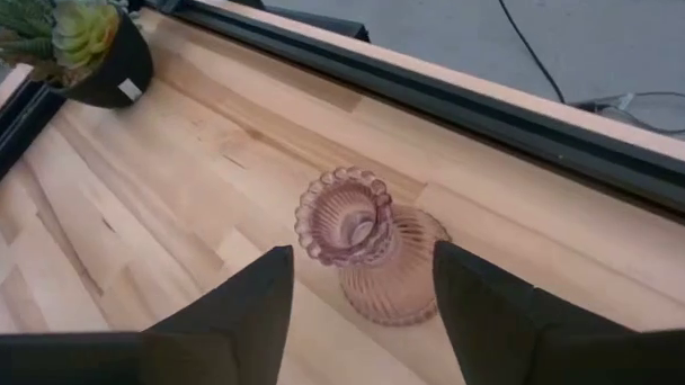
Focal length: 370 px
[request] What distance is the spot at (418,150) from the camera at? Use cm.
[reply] 23.6 centimetres
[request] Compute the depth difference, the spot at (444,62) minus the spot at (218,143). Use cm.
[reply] 97.7 centimetres
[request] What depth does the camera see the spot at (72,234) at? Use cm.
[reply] 33.0 centimetres
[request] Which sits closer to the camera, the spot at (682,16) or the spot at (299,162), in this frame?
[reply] the spot at (299,162)
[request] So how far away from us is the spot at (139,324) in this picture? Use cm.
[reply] 26.4 centimetres
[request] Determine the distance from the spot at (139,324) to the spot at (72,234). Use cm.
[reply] 13.4 centimetres
